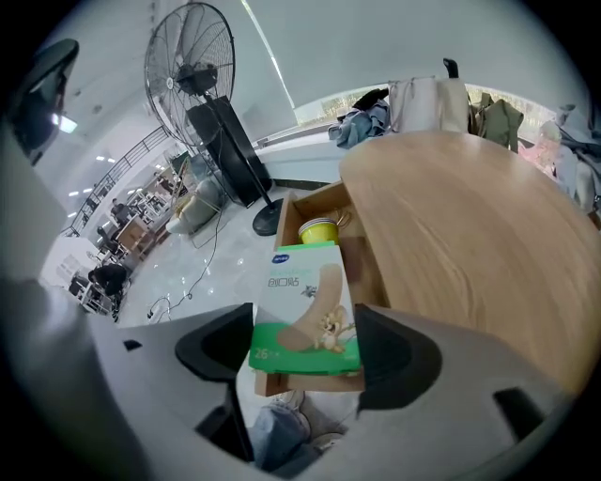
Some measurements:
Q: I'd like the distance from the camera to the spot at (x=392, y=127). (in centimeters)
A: Maybe 46.6 centimeters.
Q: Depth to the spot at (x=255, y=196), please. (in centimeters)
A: 149.6 centimeters, roughly.
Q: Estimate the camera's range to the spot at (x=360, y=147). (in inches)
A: The camera is 12.6 inches from the spot at (x=360, y=147).
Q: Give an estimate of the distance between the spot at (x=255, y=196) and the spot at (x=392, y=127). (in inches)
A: Best guess: 54.1 inches.
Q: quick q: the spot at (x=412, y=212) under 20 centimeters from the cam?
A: Yes.
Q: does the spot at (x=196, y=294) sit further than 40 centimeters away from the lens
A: Yes.
